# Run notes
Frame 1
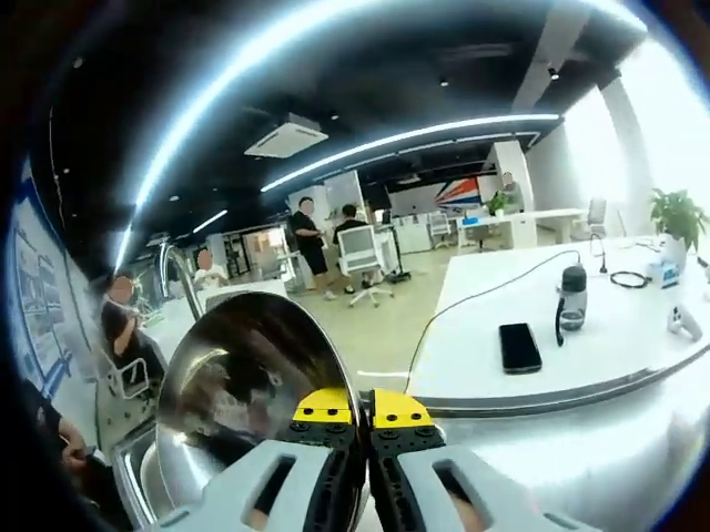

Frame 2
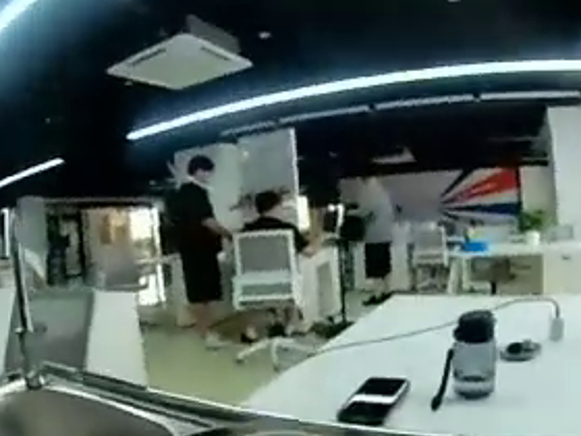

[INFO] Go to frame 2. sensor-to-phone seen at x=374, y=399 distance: 0.61 m
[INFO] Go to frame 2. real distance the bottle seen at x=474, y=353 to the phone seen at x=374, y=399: 0.17 m
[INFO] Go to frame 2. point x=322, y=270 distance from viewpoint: 4.20 m
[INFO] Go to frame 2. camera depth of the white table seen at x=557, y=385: 0.58 m
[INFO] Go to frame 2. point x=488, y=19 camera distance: 3.28 m
